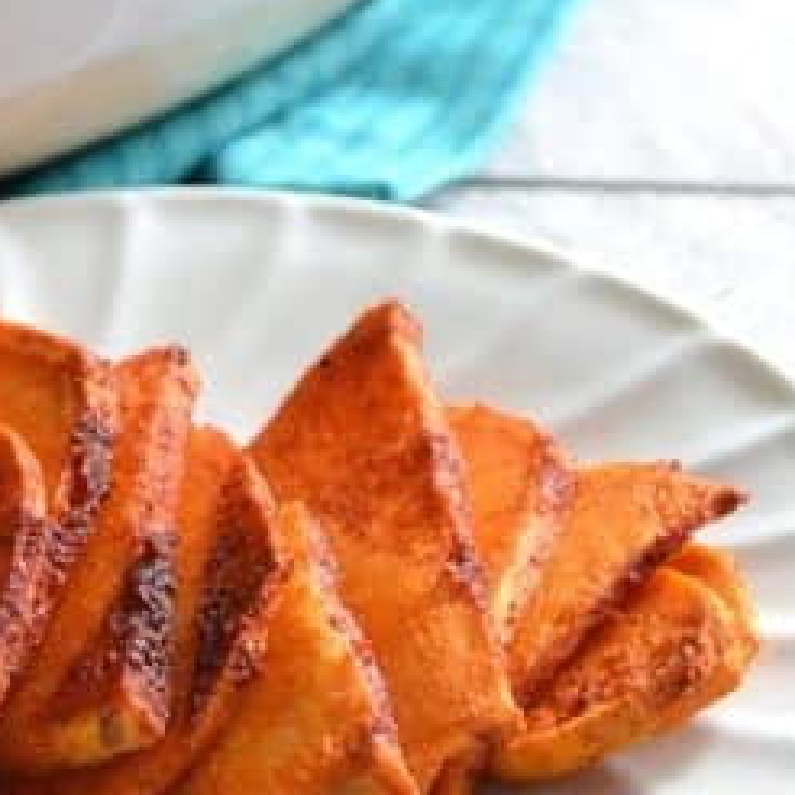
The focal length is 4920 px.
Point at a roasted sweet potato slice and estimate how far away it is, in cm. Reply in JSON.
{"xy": [399, 534], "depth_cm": 53.1}
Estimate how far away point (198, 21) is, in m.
0.630
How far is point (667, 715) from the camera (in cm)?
51.7
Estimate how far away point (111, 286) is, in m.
0.606
